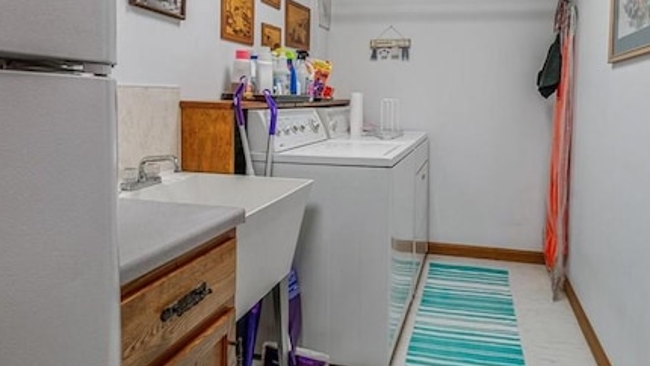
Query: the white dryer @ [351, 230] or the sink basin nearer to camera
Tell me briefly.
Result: The closer one is the sink basin.
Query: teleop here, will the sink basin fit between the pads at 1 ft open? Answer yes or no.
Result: no
